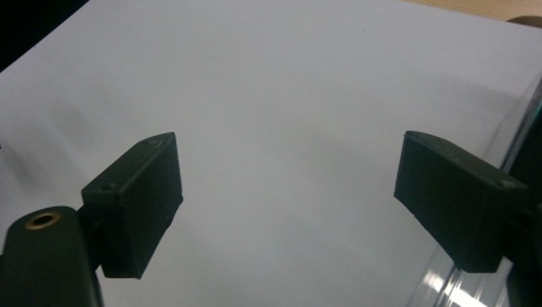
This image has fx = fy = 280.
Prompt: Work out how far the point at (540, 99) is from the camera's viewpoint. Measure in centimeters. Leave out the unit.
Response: 20.6

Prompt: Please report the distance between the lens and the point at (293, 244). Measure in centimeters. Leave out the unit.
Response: 19.7

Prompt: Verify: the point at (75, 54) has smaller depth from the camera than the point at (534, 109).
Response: No.

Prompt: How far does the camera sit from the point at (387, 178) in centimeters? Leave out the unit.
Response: 20.4

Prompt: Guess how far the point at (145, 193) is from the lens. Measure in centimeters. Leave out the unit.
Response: 7.5

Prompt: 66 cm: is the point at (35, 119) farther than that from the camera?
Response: No.

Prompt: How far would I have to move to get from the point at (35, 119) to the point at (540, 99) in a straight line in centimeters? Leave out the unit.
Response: 49.3

